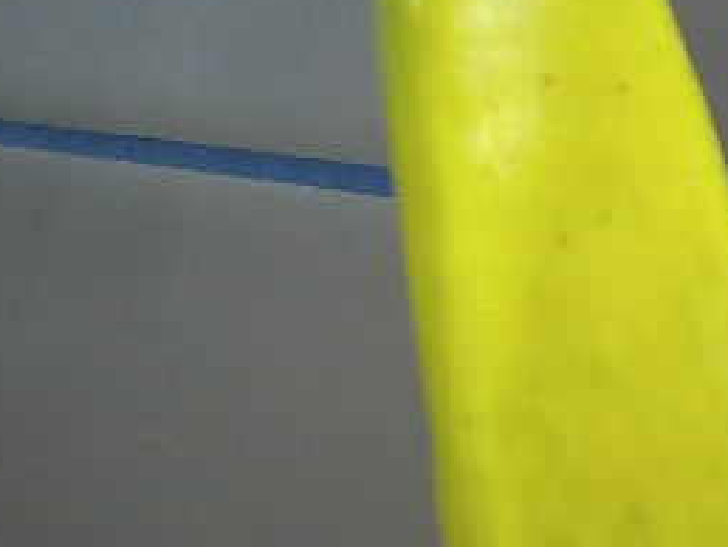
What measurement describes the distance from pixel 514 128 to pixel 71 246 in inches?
14.71

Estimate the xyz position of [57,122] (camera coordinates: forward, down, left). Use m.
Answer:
(0.514, -0.056, 0.113)

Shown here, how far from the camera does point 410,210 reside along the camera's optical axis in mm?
140

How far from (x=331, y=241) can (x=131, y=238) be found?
8.4cm

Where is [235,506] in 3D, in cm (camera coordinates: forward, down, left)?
(41.6, 7.3, 4.0)

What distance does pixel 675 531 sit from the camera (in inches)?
4.74

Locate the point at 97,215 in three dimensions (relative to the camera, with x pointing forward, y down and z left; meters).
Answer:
(0.487, -0.020, 0.094)

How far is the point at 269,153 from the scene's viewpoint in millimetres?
455

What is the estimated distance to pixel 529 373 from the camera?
126 millimetres

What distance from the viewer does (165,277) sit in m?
0.46

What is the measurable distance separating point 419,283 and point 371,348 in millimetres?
272

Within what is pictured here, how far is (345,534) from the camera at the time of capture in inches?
15.43

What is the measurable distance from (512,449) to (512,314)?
0.044ft

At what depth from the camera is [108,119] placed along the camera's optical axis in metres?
0.50

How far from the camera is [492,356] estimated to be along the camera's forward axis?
128mm

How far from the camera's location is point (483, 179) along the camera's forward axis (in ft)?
0.44

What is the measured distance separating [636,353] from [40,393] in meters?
0.38
